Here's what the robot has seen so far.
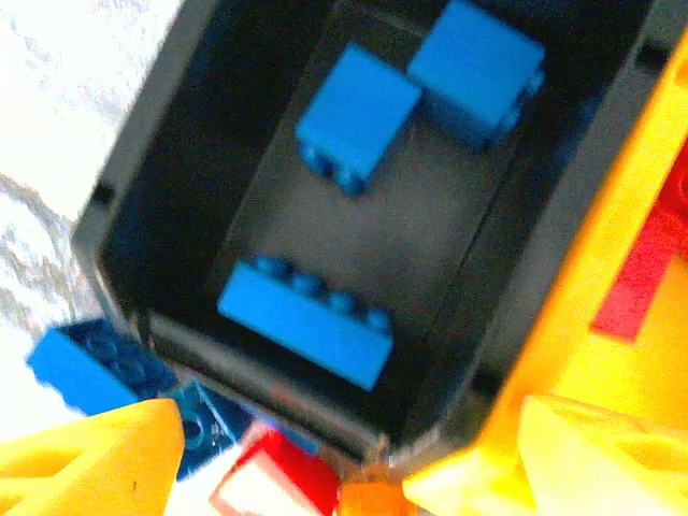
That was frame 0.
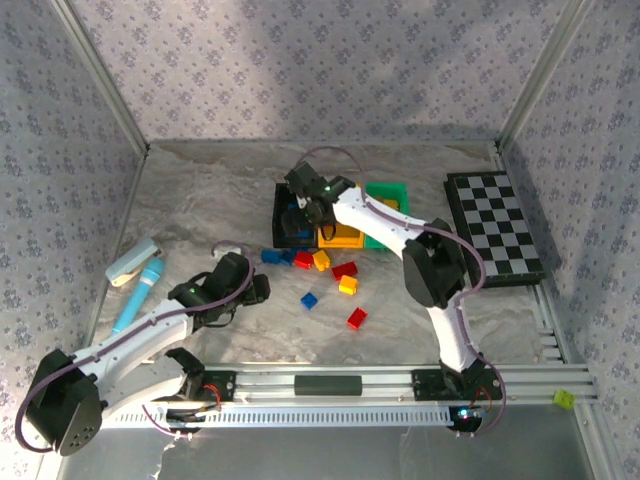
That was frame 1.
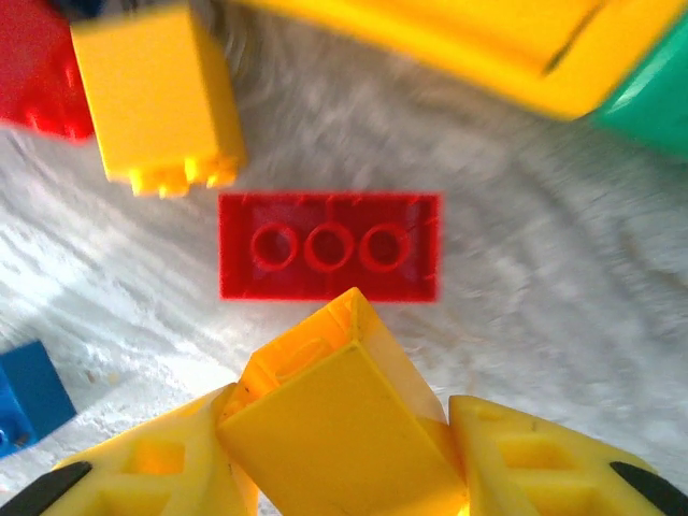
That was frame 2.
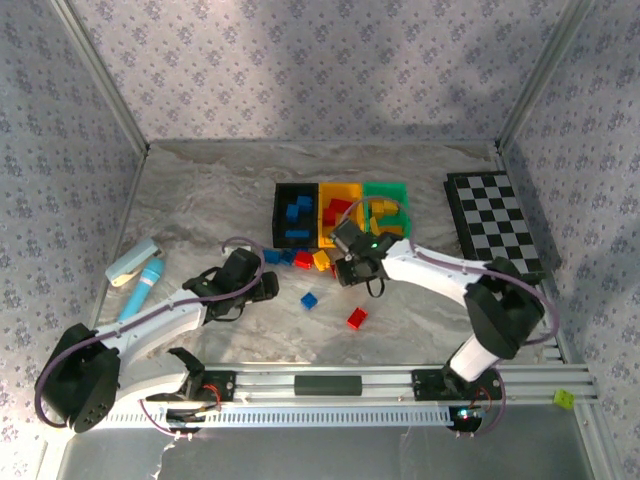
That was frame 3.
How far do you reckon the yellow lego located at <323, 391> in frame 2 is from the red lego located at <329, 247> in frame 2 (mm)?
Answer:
Looks like 56 millimeters.
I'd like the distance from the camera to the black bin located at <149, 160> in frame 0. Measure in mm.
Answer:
Approximately 116 millimeters.
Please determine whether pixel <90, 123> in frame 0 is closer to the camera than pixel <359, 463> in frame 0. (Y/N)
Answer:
N
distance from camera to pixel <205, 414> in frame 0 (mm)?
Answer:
Estimated at 172 millimeters.
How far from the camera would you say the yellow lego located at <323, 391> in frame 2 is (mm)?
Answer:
The camera is 74 millimeters from the yellow lego located at <323, 391> in frame 2.
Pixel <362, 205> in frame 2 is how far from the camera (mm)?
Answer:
That's 127 millimeters.
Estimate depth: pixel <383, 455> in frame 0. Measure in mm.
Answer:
Close to 141 millimeters.
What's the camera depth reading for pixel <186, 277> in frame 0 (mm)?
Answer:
It's about 170 millimeters away.
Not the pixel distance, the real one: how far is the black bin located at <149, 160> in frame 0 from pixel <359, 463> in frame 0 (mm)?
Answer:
It's about 122 millimeters.
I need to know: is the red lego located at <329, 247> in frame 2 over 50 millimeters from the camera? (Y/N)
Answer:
Y
